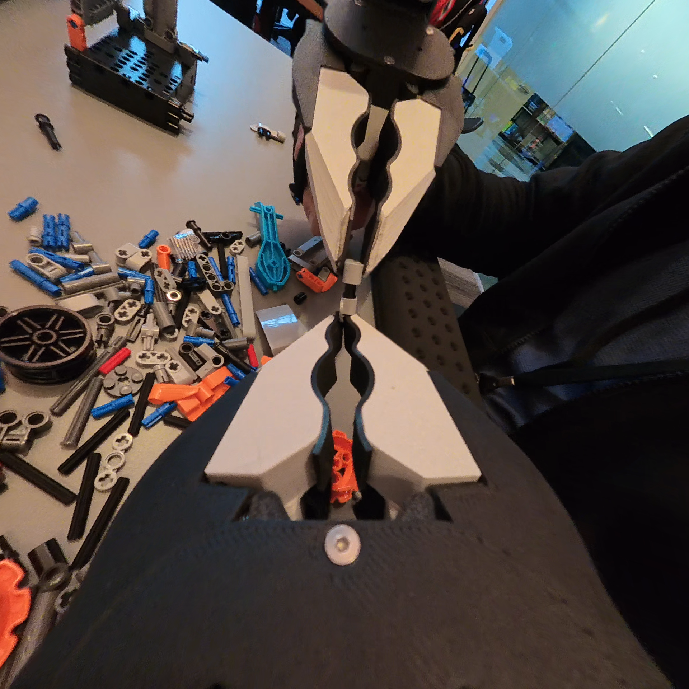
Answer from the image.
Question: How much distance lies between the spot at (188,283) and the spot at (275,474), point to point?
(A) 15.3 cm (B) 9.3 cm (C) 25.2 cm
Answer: A

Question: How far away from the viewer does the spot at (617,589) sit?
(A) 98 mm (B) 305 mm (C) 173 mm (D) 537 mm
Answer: C

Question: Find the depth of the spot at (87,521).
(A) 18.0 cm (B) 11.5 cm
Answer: B

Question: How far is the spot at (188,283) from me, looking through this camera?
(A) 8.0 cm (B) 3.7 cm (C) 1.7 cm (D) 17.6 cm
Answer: D

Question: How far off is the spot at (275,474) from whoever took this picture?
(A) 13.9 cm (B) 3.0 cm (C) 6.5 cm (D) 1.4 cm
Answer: C

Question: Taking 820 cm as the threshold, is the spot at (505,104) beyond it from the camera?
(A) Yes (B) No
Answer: B

